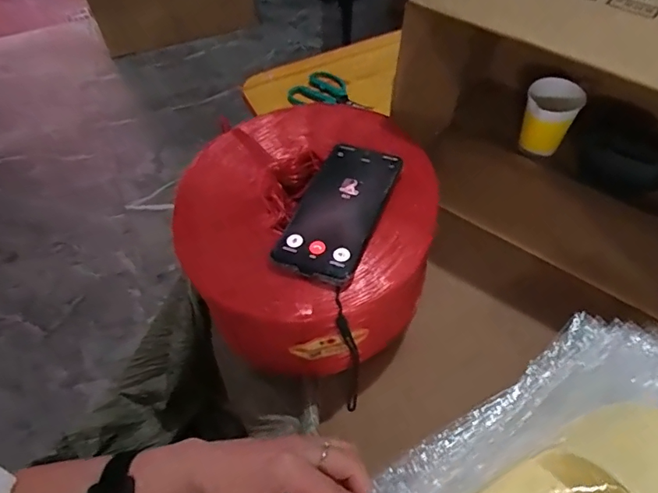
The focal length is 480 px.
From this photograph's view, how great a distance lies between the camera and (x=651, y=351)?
441 mm

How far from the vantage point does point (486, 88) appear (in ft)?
2.564

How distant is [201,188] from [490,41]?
500mm

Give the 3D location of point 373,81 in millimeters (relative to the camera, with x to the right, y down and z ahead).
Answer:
(82, -305, 899)

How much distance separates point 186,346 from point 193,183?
32.2cm

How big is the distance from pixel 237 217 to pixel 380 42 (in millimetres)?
618

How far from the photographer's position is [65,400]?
51.62 inches

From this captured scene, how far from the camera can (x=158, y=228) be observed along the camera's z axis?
5.214 ft

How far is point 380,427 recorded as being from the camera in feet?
1.838

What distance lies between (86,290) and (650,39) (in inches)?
62.63

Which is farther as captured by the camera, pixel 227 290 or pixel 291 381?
pixel 291 381

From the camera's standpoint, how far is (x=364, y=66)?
911mm

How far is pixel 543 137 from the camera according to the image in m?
0.659

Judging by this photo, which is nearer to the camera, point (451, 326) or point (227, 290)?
point (227, 290)

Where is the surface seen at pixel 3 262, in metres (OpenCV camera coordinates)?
(-1.088, 0.054, 1.632)

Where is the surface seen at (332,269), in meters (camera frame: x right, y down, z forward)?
(0.003, 0.020, 0.424)

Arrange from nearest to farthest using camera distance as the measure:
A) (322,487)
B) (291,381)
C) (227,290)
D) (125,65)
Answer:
1. (322,487)
2. (227,290)
3. (291,381)
4. (125,65)

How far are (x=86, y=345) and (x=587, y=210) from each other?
4.391 feet

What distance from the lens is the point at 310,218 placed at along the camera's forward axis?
1.484 ft

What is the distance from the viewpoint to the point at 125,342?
4.326ft

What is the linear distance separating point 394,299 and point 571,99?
390 millimetres

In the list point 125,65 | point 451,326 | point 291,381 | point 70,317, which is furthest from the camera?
point 125,65

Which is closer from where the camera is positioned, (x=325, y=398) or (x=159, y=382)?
(x=325, y=398)
